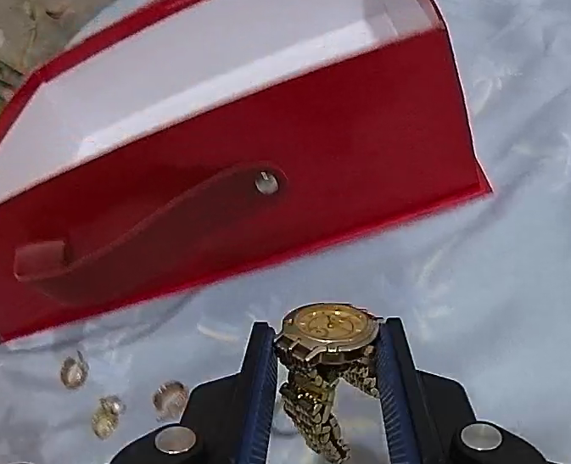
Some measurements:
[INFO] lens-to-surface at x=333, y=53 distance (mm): 402
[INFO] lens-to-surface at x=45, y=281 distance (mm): 230
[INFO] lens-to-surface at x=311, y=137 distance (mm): 223
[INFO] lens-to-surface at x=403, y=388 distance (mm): 90
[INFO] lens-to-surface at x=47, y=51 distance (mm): 658
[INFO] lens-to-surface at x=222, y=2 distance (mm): 409
